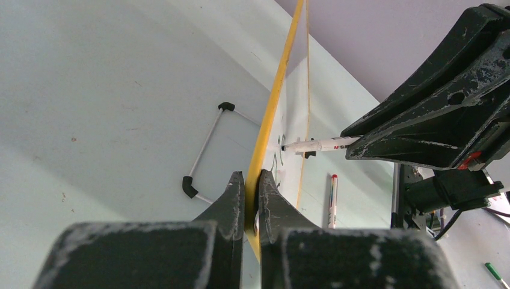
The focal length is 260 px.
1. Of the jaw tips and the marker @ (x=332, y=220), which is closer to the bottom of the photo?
the marker @ (x=332, y=220)
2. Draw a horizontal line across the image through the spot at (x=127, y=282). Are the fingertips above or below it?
above
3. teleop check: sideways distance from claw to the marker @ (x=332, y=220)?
right 11.5 centimetres
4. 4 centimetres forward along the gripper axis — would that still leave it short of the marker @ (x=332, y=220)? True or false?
true
